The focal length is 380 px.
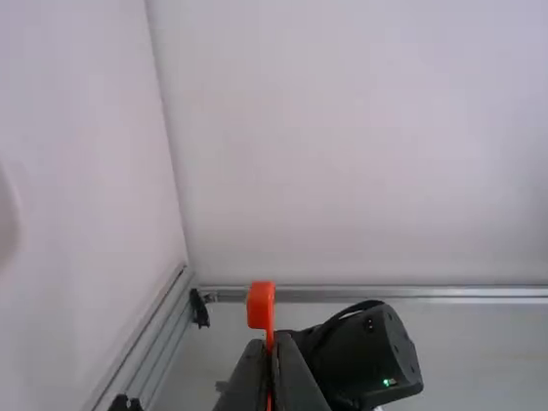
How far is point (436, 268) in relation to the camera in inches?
37.58

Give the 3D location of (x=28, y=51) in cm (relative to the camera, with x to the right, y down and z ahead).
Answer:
(-30.3, -19.1, 46.9)

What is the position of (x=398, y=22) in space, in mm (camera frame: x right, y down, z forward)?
(247, -364, 772)

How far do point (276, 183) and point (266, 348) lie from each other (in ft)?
2.756

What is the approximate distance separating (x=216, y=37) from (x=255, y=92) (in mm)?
139

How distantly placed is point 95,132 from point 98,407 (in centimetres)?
42.1

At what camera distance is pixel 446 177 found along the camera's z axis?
87.0 cm

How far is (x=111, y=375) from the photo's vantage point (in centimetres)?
60.1

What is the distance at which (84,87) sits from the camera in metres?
0.580

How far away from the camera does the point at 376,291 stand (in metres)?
0.956

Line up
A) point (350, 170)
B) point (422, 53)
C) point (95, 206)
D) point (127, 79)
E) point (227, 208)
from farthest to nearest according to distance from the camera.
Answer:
1. point (227, 208)
2. point (350, 170)
3. point (422, 53)
4. point (127, 79)
5. point (95, 206)

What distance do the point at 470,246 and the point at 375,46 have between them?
52.0cm

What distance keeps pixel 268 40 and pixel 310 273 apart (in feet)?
1.867

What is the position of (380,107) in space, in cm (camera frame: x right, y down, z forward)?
(23.0, -21.0, 83.2)

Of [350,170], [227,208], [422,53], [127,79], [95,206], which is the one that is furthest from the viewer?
[227,208]

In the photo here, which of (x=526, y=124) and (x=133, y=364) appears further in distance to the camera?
(x=526, y=124)

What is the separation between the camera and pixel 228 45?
32.47 inches

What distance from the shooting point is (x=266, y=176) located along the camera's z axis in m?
0.916

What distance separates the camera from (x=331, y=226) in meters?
0.945

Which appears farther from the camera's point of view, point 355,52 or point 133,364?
point 355,52

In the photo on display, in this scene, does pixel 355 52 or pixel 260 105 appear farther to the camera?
pixel 260 105

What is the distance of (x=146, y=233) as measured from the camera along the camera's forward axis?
77.2 centimetres

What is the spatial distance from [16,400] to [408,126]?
32.44 inches
